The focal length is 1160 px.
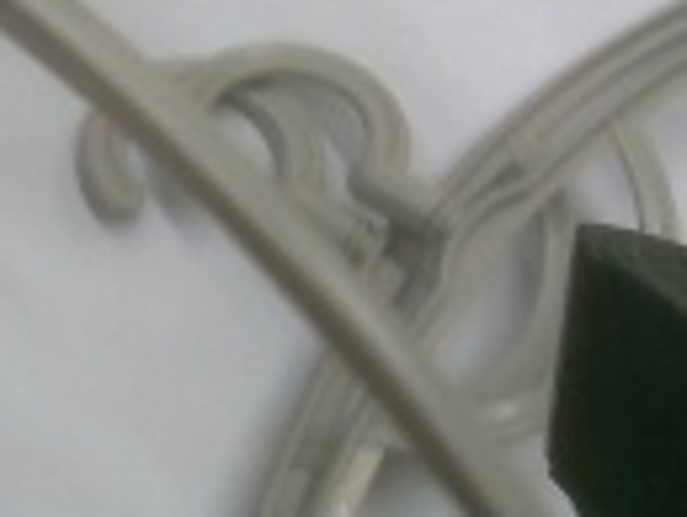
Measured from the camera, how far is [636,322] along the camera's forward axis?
9.7cm

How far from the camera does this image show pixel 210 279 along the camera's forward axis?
29.6 centimetres

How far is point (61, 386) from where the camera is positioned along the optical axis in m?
0.272

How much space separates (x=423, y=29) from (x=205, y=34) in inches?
2.62

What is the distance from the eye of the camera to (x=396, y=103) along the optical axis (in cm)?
32.1

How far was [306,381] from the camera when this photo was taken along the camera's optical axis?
289 millimetres

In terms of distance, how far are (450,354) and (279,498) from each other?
2.41 inches

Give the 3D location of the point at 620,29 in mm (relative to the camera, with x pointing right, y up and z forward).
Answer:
(83, 71, 374)

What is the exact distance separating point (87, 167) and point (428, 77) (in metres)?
0.107

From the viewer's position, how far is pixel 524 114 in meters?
0.343

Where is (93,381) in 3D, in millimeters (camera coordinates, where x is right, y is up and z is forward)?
(-61, -30, 275)

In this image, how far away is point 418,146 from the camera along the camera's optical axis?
1.094 feet

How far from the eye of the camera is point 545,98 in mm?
349

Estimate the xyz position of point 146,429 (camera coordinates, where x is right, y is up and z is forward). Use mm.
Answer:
(-47, -40, 273)

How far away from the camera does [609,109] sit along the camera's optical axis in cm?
35.0

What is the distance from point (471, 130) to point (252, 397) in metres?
0.108
